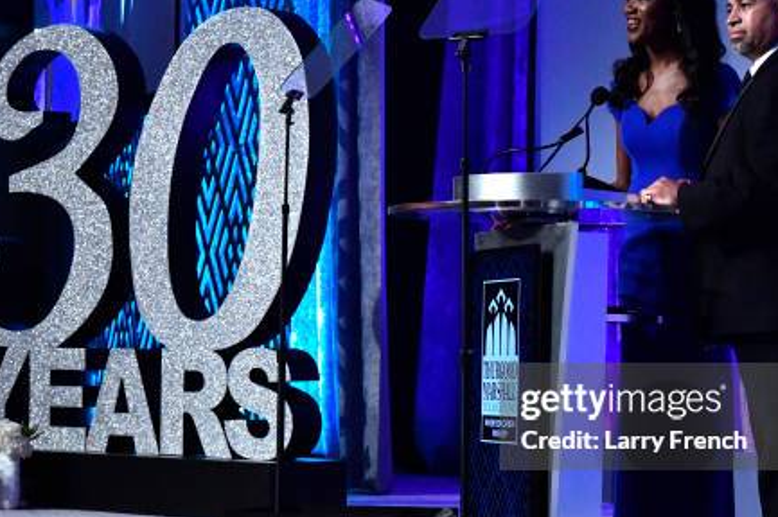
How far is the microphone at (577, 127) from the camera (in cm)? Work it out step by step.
Edges: (607, 86), (578, 170)
Physical span parallel to the image plane ≈ 14.6 cm
Apparent span = √((607 - 578)² + (170 - 86)²) = 89 px
Focal length ≈ 3770 px
Depth = focal length · physical span / apparent span = 3770 · 14.6 / 89 = 618.4 cm
